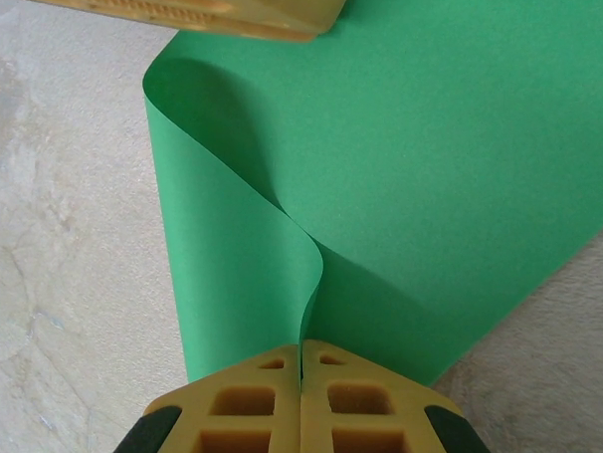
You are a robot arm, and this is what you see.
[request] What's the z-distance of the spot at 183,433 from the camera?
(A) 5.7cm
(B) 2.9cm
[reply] (A) 5.7cm
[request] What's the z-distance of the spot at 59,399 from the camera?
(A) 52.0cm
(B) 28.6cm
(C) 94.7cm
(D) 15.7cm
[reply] (D) 15.7cm
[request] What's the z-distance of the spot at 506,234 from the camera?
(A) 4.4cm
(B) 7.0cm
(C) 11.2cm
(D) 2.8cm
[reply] (B) 7.0cm
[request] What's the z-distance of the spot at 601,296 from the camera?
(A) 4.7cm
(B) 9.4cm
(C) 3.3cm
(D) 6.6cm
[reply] (D) 6.6cm
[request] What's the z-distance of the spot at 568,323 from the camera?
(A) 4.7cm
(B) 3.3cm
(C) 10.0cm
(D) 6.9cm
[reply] (D) 6.9cm
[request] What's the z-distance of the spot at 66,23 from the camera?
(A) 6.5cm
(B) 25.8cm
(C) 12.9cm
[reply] (C) 12.9cm
